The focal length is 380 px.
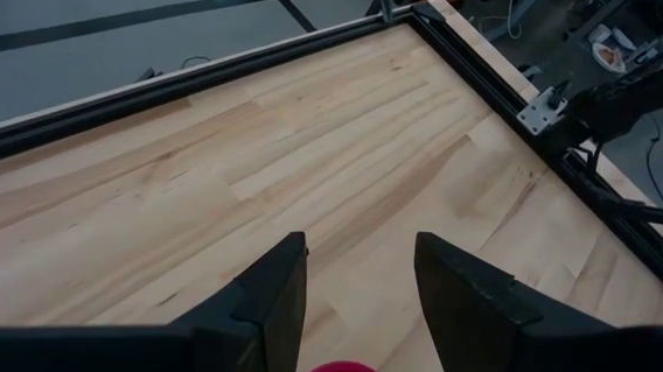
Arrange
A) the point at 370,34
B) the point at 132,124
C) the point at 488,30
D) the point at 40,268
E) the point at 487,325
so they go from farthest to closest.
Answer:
the point at 488,30 → the point at 370,34 → the point at 132,124 → the point at 40,268 → the point at 487,325

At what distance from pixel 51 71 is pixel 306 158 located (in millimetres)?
1320

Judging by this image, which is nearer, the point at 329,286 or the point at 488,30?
the point at 329,286

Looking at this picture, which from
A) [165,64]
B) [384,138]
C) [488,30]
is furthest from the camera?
[488,30]

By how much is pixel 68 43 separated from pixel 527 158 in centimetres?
160.7

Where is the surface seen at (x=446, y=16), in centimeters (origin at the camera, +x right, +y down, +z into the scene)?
(25.4, -37.4, 82.9)

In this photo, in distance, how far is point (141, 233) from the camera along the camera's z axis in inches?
14.98

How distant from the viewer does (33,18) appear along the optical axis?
141.2cm

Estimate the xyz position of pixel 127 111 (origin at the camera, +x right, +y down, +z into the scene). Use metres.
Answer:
(-0.234, -0.086, 0.431)

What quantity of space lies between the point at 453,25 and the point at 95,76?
1.274 meters

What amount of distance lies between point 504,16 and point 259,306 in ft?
11.544

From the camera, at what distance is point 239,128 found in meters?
0.487

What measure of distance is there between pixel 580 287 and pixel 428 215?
10.95 inches

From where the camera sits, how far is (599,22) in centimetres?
243.6

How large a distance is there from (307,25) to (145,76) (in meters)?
0.911

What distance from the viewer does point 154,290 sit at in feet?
1.178

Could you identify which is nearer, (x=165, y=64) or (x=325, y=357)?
(x=325, y=357)

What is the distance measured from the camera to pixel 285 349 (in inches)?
2.96

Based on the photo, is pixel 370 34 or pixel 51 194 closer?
pixel 51 194

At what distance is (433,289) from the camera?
9.1cm

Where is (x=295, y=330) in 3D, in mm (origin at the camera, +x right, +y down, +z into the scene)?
(-8, 33, 87)

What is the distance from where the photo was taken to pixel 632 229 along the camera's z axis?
680 mm

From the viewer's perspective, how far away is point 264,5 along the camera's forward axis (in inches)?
76.73
